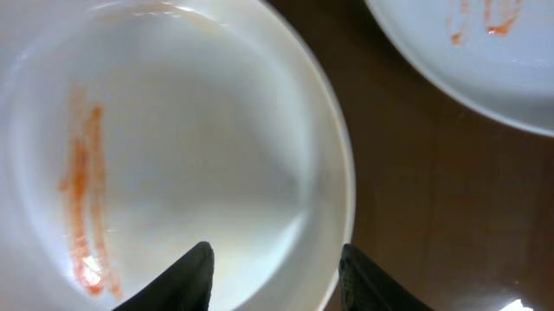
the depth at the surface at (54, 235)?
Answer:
Approximately 14.5 centimetres.
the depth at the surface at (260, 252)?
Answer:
Approximately 13.4 centimetres.
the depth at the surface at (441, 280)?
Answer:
Approximately 12.3 centimetres.
